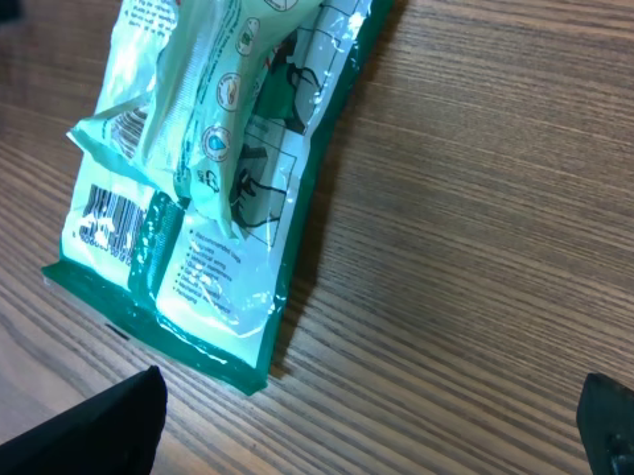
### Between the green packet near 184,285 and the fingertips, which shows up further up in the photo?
The green packet near 184,285.

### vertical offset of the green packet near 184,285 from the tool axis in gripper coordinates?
Down by 0.034 metres.

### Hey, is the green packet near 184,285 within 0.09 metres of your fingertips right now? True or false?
False.

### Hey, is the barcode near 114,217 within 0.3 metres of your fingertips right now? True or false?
True.

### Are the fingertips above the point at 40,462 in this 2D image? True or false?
True.

